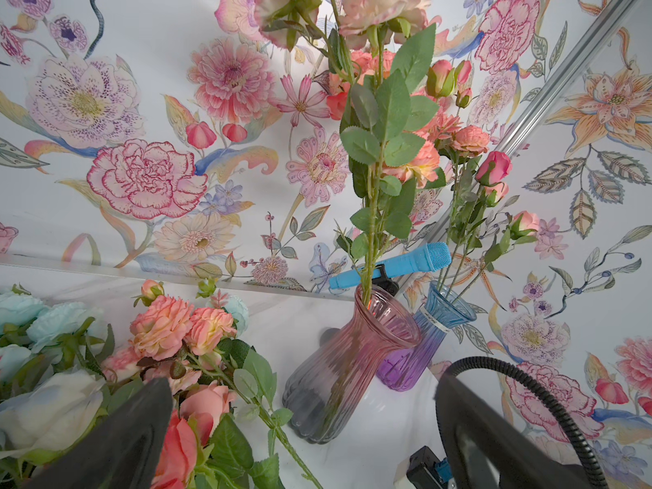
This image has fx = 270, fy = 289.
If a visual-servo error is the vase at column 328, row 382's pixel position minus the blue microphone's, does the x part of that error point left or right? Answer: left
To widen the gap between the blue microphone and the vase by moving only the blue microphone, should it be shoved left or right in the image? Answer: right
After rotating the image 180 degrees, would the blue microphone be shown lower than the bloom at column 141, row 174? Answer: no
